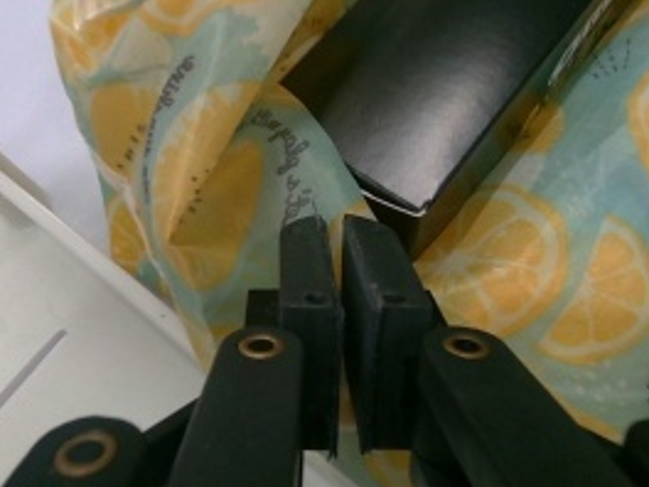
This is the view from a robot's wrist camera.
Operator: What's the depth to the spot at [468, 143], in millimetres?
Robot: The distance from the camera to the spot at [468, 143] is 114 millimetres.
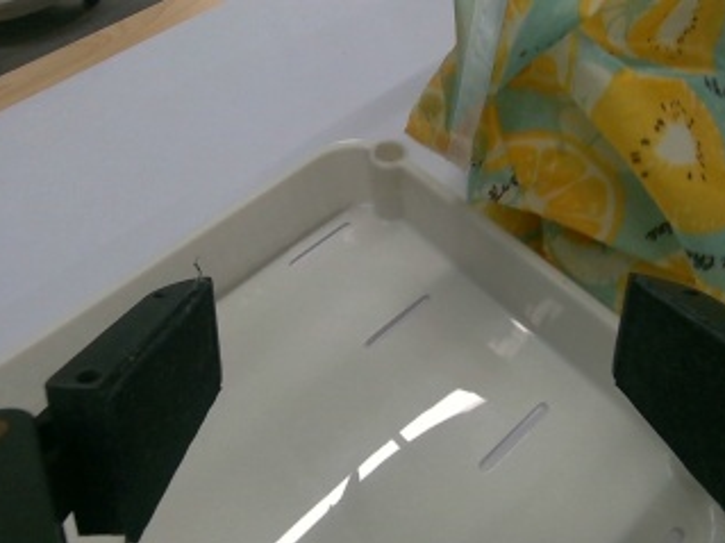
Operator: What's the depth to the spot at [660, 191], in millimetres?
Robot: The distance from the camera to the spot at [660, 191] is 138 millimetres.
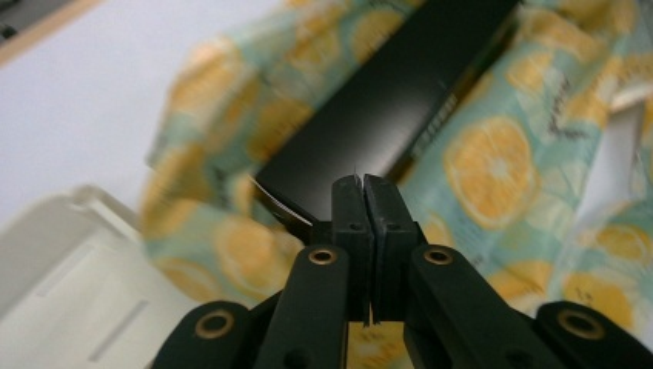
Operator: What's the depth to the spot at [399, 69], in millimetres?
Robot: The distance from the camera to the spot at [399, 69] is 166 millimetres.
